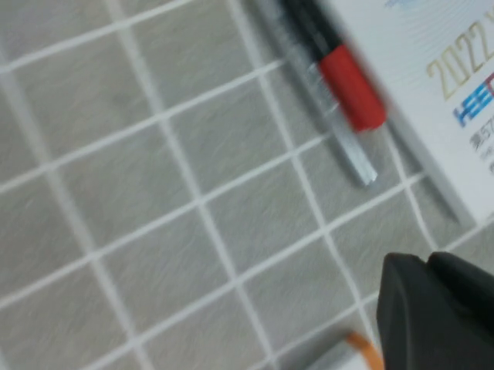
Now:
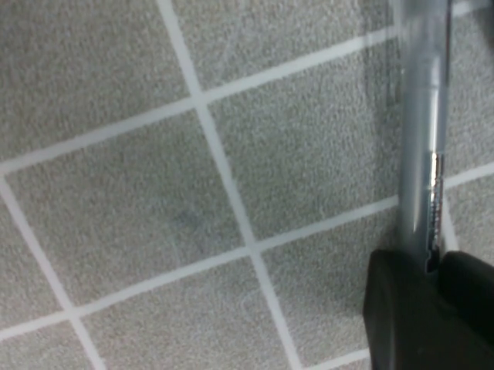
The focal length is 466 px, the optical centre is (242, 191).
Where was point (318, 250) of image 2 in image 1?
[198, 116]
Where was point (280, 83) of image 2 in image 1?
[160, 18]
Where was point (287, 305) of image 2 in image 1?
[185, 153]
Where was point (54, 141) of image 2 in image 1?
[31, 55]
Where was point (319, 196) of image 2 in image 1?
[193, 82]
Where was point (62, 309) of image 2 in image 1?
[41, 166]
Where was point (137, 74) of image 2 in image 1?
[79, 15]
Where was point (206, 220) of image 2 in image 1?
[128, 101]
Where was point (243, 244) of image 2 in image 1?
[153, 115]
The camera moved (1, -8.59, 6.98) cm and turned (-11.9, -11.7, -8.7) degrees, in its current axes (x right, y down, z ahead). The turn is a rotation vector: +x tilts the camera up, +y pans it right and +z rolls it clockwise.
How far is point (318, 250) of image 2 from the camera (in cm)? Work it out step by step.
Same point in image 1: (198, 116)
Lens distortion: small
Corrected for the turn = (198, 116) rotated by (11.9, 11.7, 8.7) degrees = (314, 12)
Shift in y = 12 − 250 = -238 px
Pixels from centre = 12 − 191 = -179 px
Depth = (focal length × move down − pixels from centre × move ahead) / shift = (466 × (-8.59) − (-179) × 6.98) / (-238) = (-4002.94 − (-1249.42)) / (-238) = -2753.52 / (-238) = 11.6 cm
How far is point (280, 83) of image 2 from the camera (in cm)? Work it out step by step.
Same point in image 1: (160, 18)
Lens distortion: small
Corrected for the turn = (160, 18) rotated by (11.9, 11.7, 8.7) degrees = (290, -105)
Shift in y = -105 − 83 = -188 px
Pixels from centre = -105 − 191 = -296 px
Depth = (focal length × move down − pixels from centre × move ahead) / shift = (466 × (-8.59) − (-296) × 6.98) / (-188) = (-4002.94 − (-2066.08)) / (-188) = -1936.86 / (-188) = 10.3 cm
